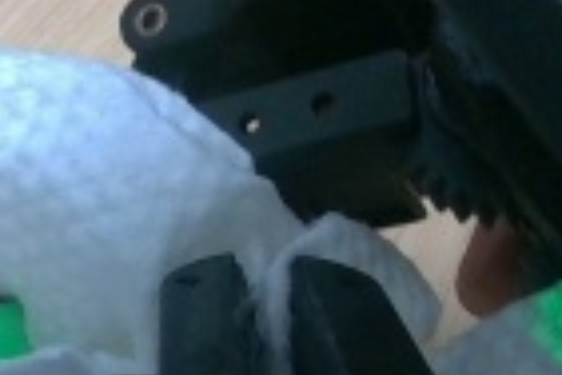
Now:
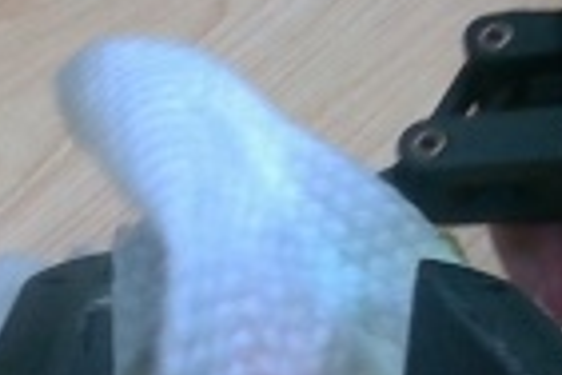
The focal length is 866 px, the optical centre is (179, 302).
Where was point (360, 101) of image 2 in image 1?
hidden
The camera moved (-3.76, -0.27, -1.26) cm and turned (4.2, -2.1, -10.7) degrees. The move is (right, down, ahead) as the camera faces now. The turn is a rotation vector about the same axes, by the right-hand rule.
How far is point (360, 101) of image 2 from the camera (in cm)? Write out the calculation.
Same point in image 1: hidden, so can't triangulate
Depth ≈ 32.8 cm
